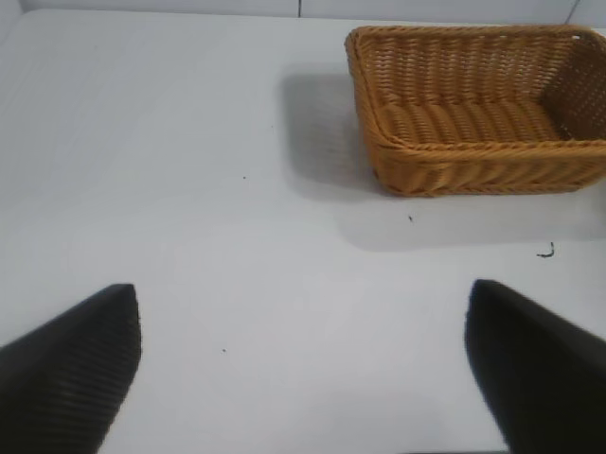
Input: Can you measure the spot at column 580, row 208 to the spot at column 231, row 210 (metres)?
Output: 0.344 m
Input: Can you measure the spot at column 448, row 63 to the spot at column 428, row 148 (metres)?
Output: 0.187 m
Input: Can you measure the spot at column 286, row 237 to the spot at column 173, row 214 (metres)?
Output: 0.107 m
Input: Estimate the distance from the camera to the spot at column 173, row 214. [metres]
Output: 0.452 m
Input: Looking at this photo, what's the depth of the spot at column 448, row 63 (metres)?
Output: 0.538 m
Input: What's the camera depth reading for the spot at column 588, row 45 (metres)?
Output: 0.519 m
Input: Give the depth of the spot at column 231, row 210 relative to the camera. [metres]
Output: 0.459 m
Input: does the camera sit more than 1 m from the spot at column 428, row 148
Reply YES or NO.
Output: NO
